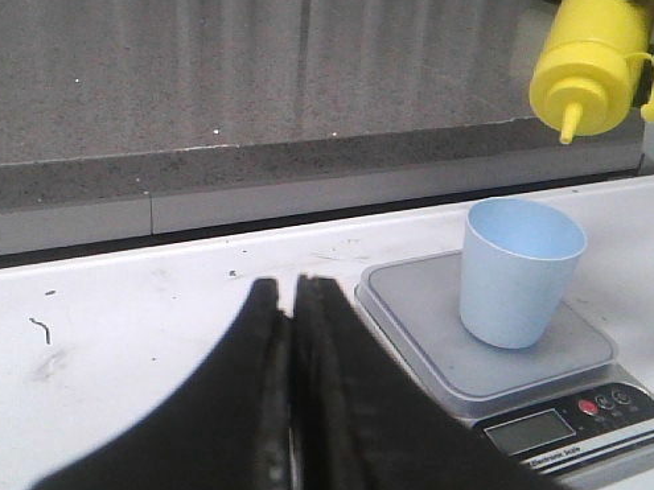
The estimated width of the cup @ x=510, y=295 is 6.6 cm.
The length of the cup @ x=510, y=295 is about 10.1 cm.
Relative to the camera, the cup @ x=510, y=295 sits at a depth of 41.1 cm.
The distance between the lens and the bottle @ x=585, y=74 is 39.5 cm.
